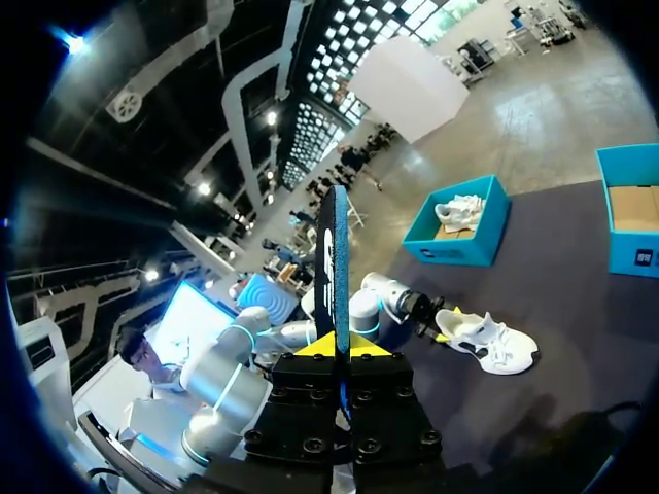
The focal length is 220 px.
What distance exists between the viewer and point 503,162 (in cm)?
190.1

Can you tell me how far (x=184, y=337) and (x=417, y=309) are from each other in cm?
208.8

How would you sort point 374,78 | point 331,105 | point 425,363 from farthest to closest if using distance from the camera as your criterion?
point 331,105 > point 374,78 > point 425,363

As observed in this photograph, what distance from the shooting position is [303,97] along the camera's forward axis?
624.7 cm

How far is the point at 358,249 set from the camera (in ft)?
13.212

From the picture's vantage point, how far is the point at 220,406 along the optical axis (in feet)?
0.876

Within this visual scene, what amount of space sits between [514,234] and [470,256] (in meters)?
0.183

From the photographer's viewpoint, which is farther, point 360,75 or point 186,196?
point 186,196

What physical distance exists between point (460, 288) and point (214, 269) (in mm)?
7005

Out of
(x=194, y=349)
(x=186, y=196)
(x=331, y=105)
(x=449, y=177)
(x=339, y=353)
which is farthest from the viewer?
(x=331, y=105)

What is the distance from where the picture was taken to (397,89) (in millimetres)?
4308

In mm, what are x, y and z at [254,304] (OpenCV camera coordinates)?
(-1384, 791, 3107)

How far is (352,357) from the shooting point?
0.290 ft

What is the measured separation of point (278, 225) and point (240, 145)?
3.081 meters

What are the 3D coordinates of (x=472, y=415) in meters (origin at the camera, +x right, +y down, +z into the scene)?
(0.298, 0.378, 0.331)

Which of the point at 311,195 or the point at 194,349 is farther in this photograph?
the point at 311,195

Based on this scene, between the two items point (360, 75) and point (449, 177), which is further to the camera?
point (360, 75)

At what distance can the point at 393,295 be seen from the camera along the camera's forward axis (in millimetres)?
666

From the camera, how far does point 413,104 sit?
4479mm

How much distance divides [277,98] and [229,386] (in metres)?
7.800

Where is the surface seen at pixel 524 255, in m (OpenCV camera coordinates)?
(0.533, 0.007, 0.476)

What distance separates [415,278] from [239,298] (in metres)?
2.930

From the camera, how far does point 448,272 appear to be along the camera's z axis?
73.7cm
